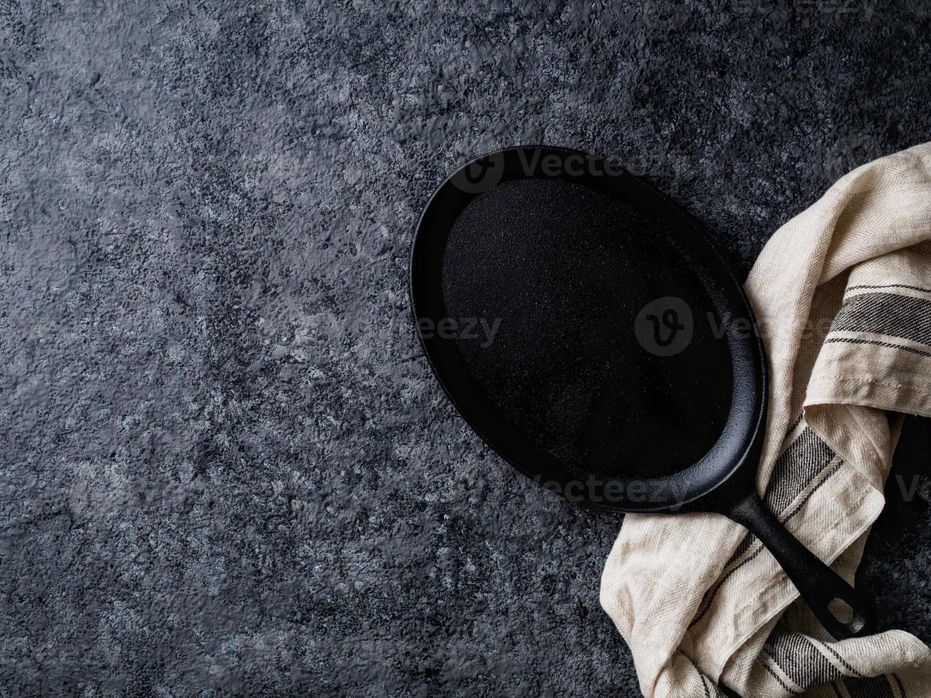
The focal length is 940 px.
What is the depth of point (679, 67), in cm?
64.6
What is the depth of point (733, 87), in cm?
64.2
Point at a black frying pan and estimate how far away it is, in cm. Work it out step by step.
Position in the image: (604, 348)
Opposite edges: (448, 181), (865, 631)
Apparent size = sqrt((865 - 448)^2 + (631 - 181)^2) = 614 px
Actual size: about 41.6 cm
Distance = focal length * actual size / apparent size = 940 * 41.6 / 614 = 63.7 cm
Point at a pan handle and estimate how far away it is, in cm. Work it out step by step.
Position in the image: (808, 573)
Opposite edges: (739, 501), (866, 633)
Apparent size = sqrt((866 - 739)^2 + (633 - 501)^2) = 183 px
Actual size: about 11.5 cm
Distance = focal length * actual size / apparent size = 940 * 11.5 / 183 = 59.1 cm
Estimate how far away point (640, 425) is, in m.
0.640
